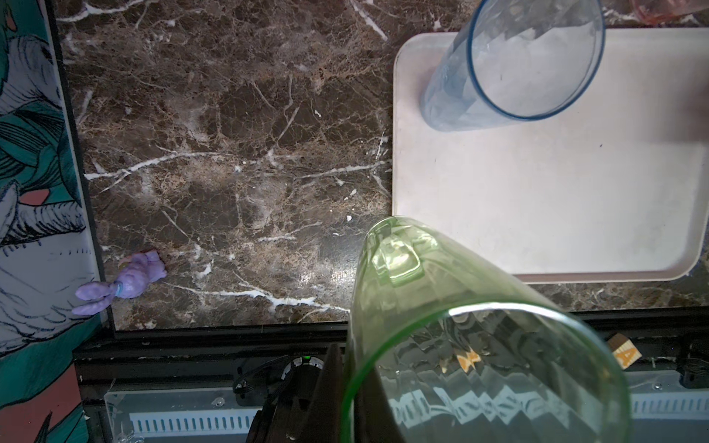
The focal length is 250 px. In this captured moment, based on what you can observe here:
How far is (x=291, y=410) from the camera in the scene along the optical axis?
285mm

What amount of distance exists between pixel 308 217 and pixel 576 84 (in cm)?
25.9

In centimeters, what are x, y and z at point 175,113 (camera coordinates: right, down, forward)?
(-20.1, -11.1, 29.0)

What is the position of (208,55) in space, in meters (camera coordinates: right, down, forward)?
(-0.158, -0.168, 0.281)

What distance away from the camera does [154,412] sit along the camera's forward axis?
1.136ft

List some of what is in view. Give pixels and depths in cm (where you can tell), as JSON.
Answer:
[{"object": "purple toy", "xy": [122, 282], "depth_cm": 26.3}, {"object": "tall green tumbler", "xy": [441, 306]}, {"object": "grey tumbler", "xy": [510, 69]}, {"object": "cream tray", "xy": [537, 191], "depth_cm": 30.3}]

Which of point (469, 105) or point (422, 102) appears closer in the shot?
point (469, 105)

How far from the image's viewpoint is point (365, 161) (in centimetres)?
29.9

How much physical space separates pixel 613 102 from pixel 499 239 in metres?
0.19

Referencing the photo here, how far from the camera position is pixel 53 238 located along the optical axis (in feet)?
1.03

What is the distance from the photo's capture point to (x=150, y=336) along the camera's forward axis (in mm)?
335

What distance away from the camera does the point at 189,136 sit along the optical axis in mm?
294

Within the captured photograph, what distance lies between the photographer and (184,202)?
0.31 metres

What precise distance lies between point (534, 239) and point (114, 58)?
535 mm

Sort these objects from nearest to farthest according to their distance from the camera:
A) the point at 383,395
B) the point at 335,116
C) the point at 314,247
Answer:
the point at 383,395
the point at 335,116
the point at 314,247

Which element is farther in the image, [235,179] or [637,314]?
[637,314]

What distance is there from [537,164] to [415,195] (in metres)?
0.15

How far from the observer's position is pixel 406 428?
10.3 cm
